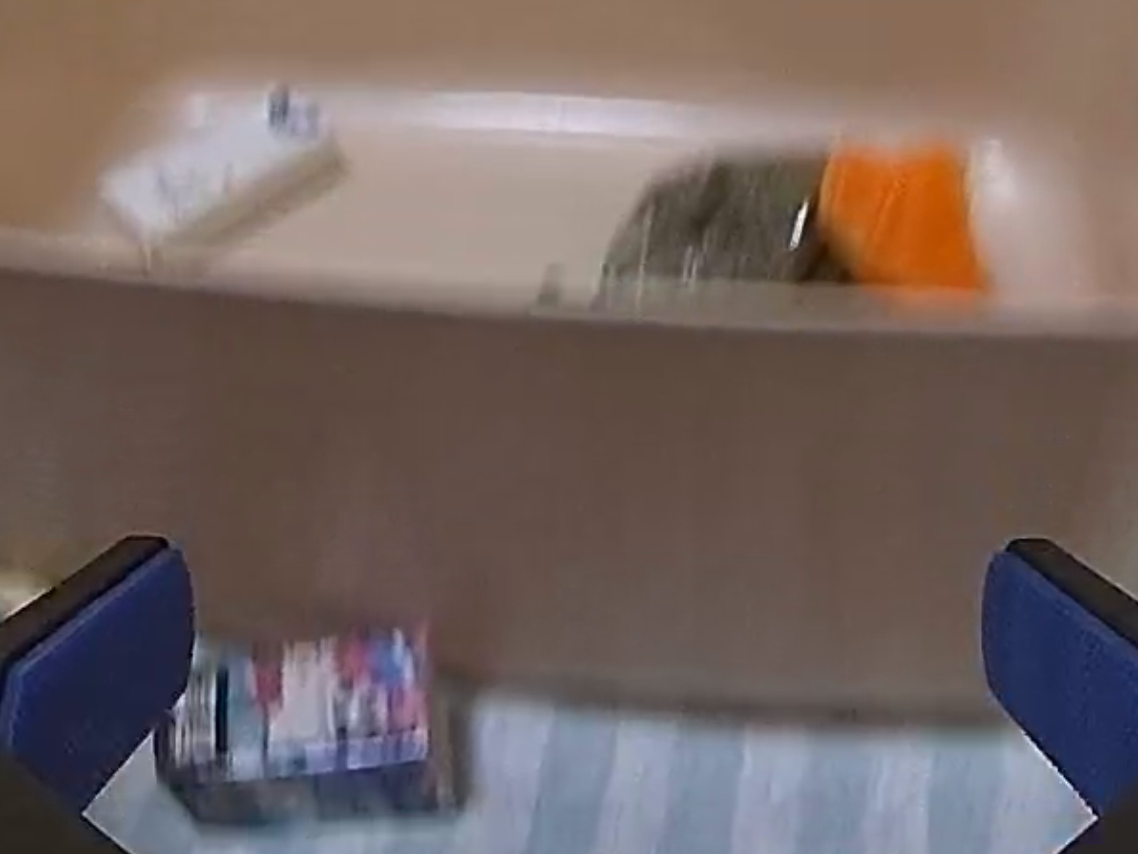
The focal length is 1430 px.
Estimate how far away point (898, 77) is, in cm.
37.0
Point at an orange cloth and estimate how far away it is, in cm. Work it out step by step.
Pixel: (904, 214)
Edge pixels: (820, 226), (974, 221)
Apparent size = sqrt((974 - 820)**2 + (226 - 221)**2) = 154 px
True size ~ 3.3 cm
Depth = focal length * true size / apparent size = 1430 * 3.3 / 154 = 30.6 cm
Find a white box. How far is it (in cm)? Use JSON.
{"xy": [216, 174], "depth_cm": 36.7}
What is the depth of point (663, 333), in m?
0.178
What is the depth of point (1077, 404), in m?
0.182
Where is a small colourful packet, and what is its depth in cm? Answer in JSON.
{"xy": [310, 723], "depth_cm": 23.2}
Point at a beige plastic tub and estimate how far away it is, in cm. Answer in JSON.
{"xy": [537, 417], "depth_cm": 19.4}
